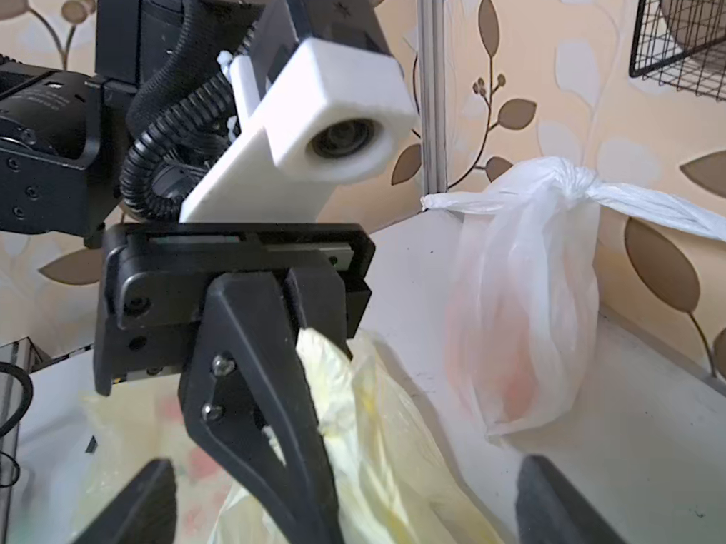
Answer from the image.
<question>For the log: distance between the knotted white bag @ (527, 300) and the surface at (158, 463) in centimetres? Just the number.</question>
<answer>42.8</answer>
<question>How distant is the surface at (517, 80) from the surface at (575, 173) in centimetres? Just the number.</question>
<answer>25.4</answer>
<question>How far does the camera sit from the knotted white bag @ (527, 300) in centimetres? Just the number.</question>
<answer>47.7</answer>
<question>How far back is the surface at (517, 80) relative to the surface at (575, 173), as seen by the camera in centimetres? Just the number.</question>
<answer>19.2</answer>
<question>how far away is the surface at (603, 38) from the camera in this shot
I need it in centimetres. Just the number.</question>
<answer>54.7</answer>
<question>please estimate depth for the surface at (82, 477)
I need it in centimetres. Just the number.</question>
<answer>54.5</answer>
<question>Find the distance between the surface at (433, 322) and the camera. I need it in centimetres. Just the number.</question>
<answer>67.5</answer>
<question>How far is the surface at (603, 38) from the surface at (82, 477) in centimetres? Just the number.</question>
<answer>75.2</answer>
